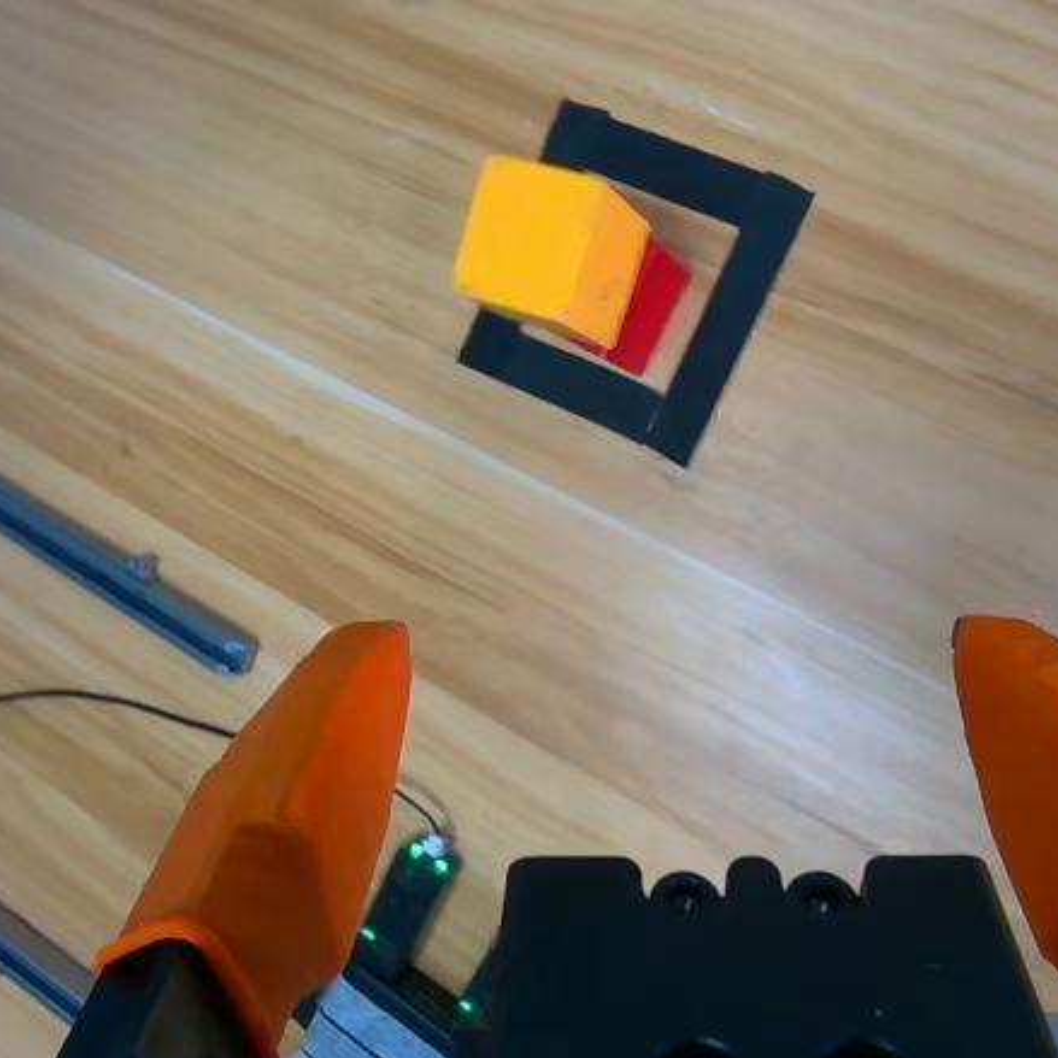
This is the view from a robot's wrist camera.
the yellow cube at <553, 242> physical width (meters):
0.053
